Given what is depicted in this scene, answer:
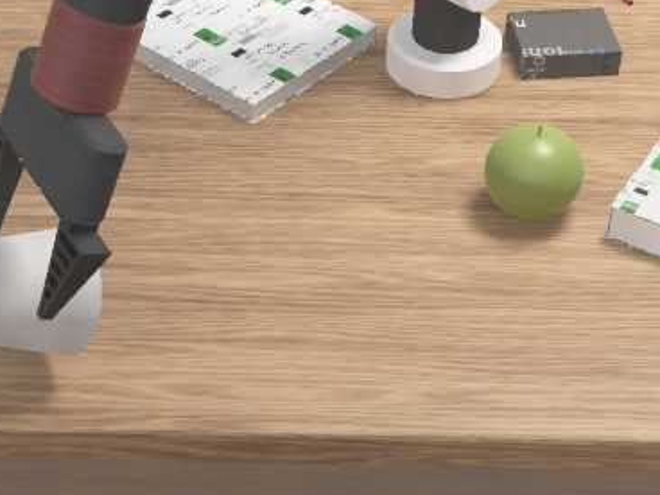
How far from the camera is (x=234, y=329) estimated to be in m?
1.259

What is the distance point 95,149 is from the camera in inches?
41.90

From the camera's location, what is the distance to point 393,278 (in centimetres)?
130.7

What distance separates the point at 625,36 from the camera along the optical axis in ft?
5.122

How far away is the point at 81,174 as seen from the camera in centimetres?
107.4

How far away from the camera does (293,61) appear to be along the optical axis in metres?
1.480

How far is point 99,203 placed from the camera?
108.7cm

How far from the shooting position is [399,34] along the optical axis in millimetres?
1490
